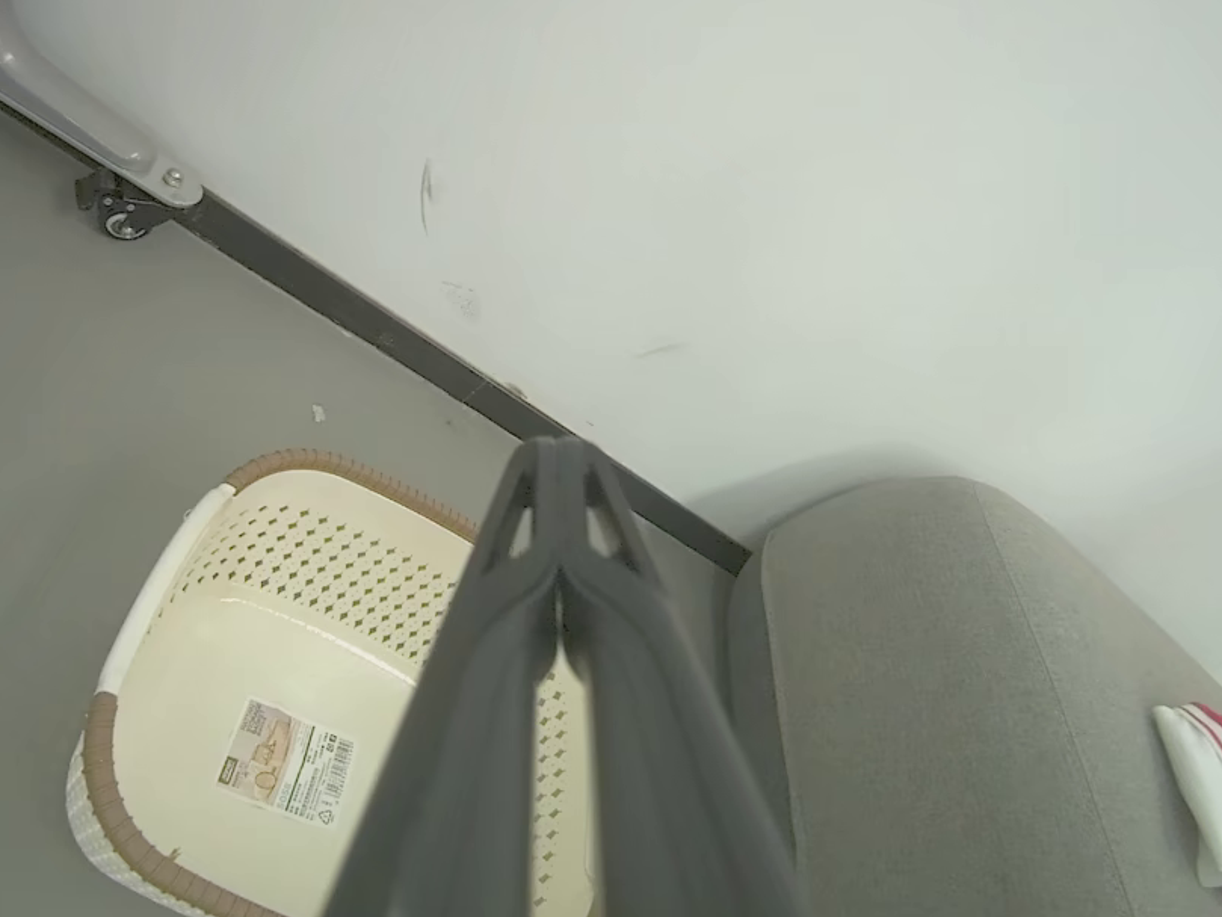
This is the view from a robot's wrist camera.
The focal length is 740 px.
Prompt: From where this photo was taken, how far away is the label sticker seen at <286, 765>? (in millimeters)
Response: 466 mm

